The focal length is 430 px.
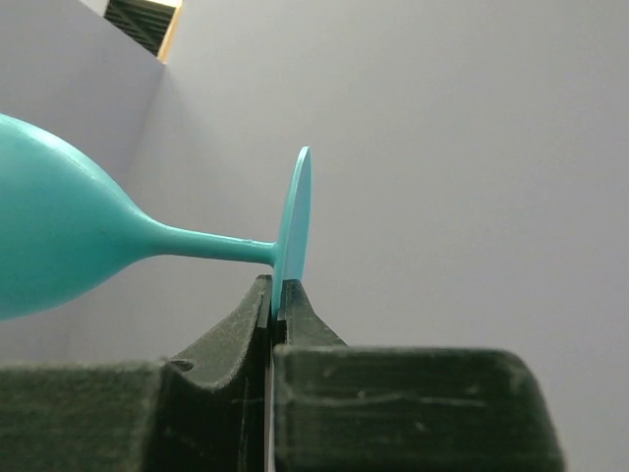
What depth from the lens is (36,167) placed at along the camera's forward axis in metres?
0.13

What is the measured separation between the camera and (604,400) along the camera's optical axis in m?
0.51

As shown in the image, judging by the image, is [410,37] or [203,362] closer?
[203,362]

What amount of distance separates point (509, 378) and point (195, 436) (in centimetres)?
3.0

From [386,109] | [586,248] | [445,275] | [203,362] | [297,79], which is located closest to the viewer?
[203,362]

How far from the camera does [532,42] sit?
1.892 feet

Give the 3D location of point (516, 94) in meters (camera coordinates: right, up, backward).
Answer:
(0.272, 0.190, -0.583)

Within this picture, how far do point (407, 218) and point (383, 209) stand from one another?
0.04 m

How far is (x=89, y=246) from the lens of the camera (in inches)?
5.36

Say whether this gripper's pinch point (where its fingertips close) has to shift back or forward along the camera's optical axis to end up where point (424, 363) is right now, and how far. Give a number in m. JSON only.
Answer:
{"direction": "back", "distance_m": 0.115}

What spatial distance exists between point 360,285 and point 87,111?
1.868 feet

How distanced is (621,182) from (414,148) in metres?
0.26

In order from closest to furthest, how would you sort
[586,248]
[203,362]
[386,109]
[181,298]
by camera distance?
[203,362] < [586,248] < [386,109] < [181,298]

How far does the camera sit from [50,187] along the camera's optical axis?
131 mm

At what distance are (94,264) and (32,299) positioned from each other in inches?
0.91

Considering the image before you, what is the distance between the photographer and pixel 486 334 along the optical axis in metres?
0.58

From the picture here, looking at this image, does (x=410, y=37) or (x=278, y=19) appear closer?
(x=410, y=37)

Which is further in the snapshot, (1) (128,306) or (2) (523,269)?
(1) (128,306)

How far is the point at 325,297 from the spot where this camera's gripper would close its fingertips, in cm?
55.4

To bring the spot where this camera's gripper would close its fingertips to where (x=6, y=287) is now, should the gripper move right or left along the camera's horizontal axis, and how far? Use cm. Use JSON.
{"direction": "left", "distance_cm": 8.5}

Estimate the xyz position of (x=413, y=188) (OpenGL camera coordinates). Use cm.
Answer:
(14.8, 7.2, -65.0)

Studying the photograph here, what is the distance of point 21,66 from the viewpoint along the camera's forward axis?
0.62 metres

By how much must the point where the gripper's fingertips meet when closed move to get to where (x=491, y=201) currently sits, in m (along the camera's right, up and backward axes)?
(0.254, 0.066, -0.444)

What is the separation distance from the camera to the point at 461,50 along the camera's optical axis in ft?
2.05

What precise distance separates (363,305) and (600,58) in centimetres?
45.1

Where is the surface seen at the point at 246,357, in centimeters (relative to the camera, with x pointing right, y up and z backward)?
(-1.3, -2.3, -7.9)

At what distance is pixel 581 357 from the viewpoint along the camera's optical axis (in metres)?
0.53
